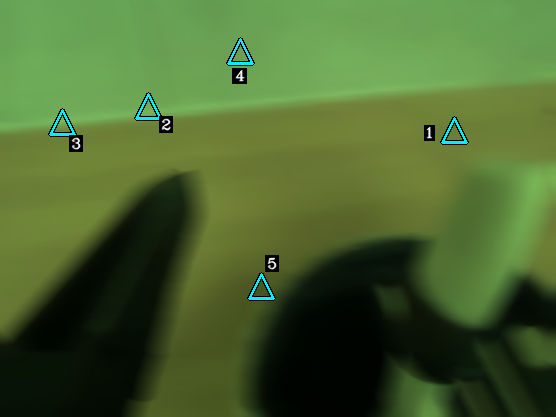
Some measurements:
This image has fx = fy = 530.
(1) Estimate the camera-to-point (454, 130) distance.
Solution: 0.672 m
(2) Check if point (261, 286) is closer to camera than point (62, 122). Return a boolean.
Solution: true
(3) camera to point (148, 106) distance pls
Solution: 0.701 m
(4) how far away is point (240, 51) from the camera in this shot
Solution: 0.673 m
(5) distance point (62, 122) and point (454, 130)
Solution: 0.490 m
